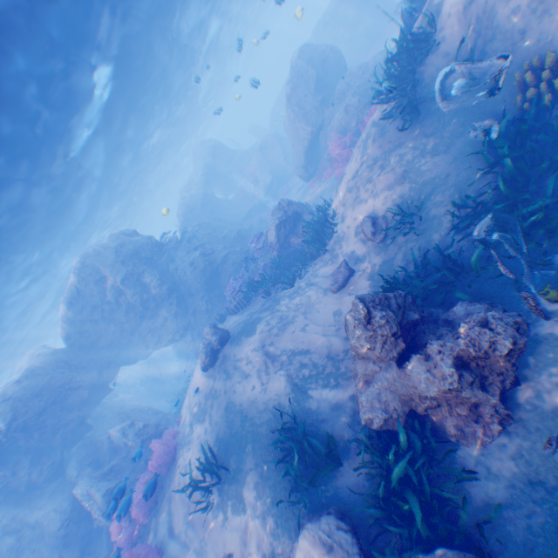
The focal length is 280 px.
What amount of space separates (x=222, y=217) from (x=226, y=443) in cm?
2311

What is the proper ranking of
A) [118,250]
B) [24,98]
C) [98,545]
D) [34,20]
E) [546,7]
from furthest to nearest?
[118,250], [98,545], [24,98], [34,20], [546,7]

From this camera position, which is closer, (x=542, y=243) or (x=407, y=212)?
(x=542, y=243)

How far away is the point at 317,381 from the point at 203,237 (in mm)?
15546

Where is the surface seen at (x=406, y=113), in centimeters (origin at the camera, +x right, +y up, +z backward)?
(408, 528, -892)

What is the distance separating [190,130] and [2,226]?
104 feet

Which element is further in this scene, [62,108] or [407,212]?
[62,108]

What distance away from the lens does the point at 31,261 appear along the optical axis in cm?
1738

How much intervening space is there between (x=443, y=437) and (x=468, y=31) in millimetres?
10319

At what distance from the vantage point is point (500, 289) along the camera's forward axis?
5730 millimetres

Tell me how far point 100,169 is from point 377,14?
28643 millimetres

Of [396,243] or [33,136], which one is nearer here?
[396,243]

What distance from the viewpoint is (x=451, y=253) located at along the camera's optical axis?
6.47 meters

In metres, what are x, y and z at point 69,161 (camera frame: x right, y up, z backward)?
(-11.17, 6.25, -14.87)

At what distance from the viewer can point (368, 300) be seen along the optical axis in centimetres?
568

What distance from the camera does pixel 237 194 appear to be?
101 ft

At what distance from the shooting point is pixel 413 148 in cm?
898

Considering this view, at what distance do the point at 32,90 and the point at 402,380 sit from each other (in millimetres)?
14903

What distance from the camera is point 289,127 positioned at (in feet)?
67.4

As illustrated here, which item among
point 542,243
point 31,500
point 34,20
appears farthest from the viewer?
point 31,500

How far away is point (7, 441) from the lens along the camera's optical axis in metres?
11.1

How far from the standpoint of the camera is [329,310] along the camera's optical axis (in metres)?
9.58

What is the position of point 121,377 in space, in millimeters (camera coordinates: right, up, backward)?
(-14965, -9327, -26531)
